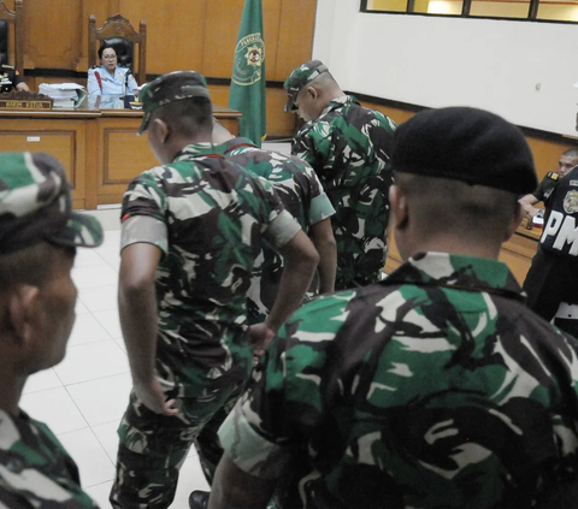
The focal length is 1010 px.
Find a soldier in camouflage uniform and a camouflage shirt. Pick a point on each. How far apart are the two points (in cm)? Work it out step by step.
Soldier in camouflage uniform: pixel (347, 169), depth: about 345.6 cm
Camouflage shirt: pixel (204, 259), depth: about 253.7 cm
Offset in the image plane: about 51.4 cm
Depth offset = 345.6 - 253.7 = 91.9 cm
Total distance = sqrt(offset in the image plane^2 + depth offset^2) = sqrt(51.4^2 + 91.9^2) = 105.3 cm
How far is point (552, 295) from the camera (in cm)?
376.7
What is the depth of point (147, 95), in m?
2.68
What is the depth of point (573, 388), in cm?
181.3
